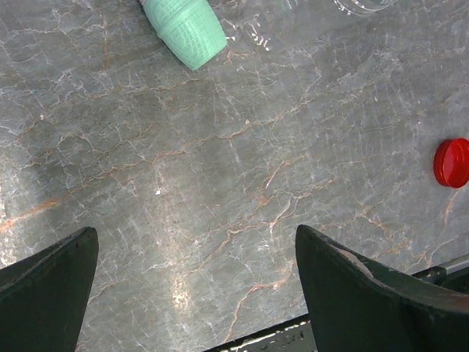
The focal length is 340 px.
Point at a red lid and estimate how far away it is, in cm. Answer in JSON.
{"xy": [455, 162], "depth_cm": 43.6}
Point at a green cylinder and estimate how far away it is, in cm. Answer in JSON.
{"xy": [187, 27], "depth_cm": 24.4}
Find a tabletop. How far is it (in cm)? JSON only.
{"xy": [175, 158], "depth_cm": 29.5}
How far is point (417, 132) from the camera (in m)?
0.413
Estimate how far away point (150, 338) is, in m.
0.305
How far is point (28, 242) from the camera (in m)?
0.257
